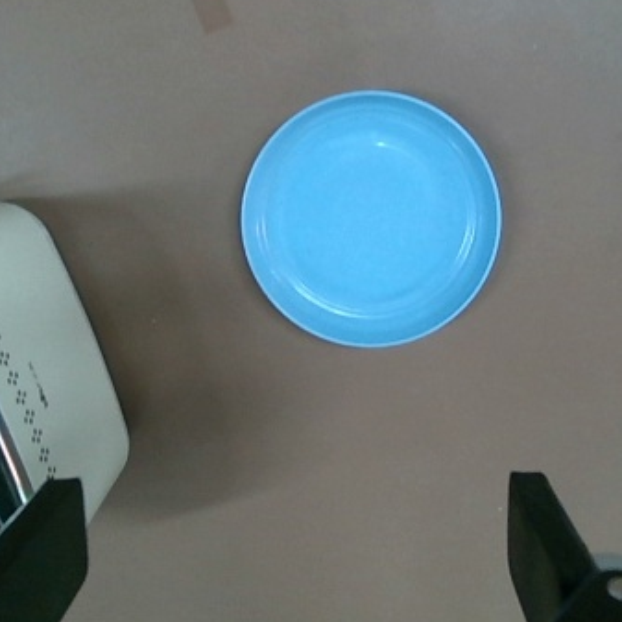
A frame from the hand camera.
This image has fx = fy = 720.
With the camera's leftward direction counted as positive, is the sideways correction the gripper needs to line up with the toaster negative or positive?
positive
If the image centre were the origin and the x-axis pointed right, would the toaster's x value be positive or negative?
negative
